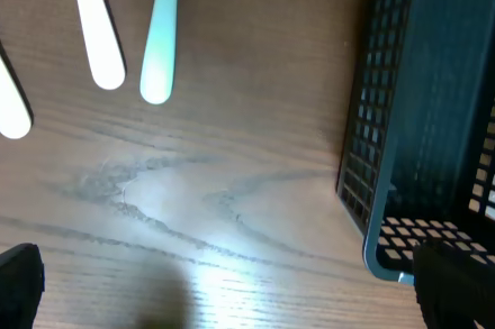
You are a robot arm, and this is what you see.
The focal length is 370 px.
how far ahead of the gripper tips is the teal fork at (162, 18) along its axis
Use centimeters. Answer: Along the tool axis, the teal fork at (162, 18) sits beyond the tool tip by 18.9 cm.
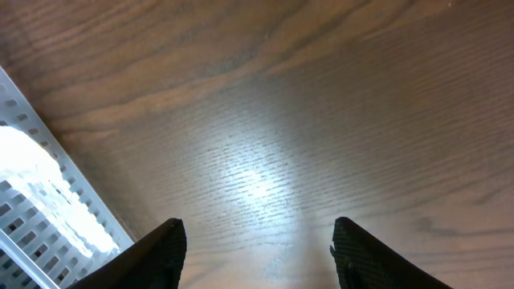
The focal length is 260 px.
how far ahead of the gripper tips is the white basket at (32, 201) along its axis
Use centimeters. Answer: Along the tool axis, the white basket at (32, 201) sits beyond the tool tip by 9.7 cm.
